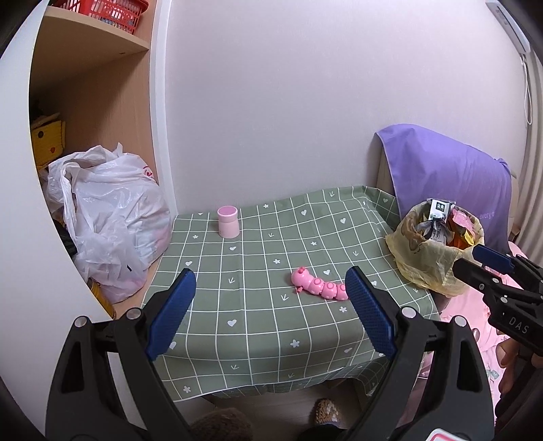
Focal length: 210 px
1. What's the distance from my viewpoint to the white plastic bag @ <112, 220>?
0.273 metres
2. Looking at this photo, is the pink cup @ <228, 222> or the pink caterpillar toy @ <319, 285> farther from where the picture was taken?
the pink cup
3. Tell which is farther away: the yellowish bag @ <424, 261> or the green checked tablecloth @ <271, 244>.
the green checked tablecloth
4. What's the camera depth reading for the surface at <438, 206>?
0.404 metres
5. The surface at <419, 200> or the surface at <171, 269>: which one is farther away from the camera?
the surface at <419, 200>
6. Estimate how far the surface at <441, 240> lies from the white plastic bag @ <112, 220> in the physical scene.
0.652 metres
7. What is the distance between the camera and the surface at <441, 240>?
0.353 metres
